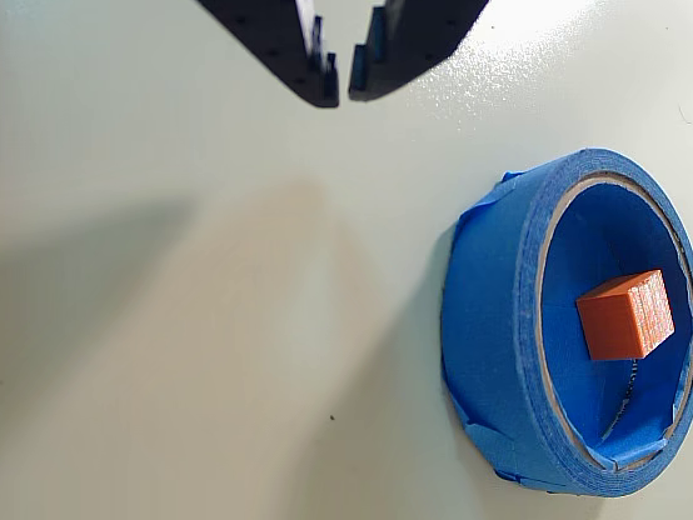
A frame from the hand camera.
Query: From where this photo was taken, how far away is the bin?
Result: Depth: 16.1 cm.
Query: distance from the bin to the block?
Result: Somewhere around 3.0 cm.
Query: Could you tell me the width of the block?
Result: Maybe 1.5 cm.
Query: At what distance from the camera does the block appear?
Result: Depth: 17.9 cm.
